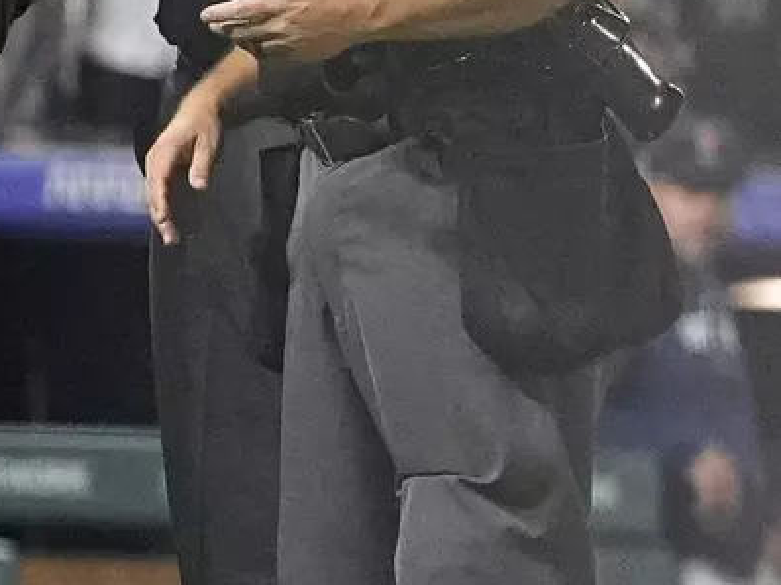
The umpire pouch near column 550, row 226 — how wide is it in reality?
22.2 centimetres
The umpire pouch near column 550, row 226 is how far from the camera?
299.7 centimetres
